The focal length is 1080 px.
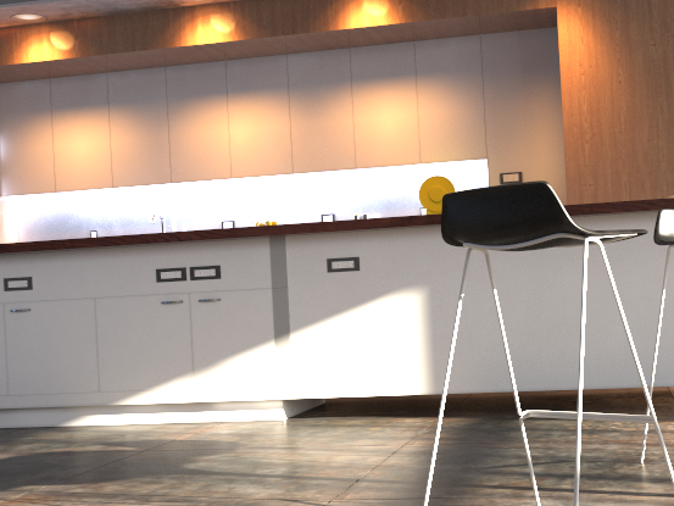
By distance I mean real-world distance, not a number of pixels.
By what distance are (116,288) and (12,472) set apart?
159 centimetres

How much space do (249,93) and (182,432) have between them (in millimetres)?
3739

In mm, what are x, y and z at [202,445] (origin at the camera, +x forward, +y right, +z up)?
(4570, -565, -815)

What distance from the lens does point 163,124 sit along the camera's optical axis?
331 inches

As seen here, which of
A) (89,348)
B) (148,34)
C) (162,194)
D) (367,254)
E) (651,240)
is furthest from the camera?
(162,194)

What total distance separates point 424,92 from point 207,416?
3385mm

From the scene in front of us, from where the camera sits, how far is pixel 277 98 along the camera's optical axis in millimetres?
8172

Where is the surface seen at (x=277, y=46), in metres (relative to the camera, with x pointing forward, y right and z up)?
(7.92, -0.43, 1.49)

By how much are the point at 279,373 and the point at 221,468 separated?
1455 millimetres

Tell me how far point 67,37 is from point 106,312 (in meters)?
3.18

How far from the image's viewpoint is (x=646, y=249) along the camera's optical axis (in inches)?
193

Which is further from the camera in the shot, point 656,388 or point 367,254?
point 656,388

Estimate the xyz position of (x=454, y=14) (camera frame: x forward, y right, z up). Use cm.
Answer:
(730, 79, 161)

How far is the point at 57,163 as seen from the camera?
8.61 metres

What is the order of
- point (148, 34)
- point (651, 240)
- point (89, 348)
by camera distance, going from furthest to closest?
point (148, 34), point (89, 348), point (651, 240)

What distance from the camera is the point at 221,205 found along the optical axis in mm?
8514

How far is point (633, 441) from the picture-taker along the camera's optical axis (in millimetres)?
3945

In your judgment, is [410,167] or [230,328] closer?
[230,328]

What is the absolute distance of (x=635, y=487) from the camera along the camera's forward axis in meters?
3.07

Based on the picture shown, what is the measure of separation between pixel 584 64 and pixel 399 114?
1.47 m

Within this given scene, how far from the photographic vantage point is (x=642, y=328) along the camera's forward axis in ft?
16.1

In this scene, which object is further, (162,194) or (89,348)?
(162,194)

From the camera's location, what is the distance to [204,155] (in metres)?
8.30
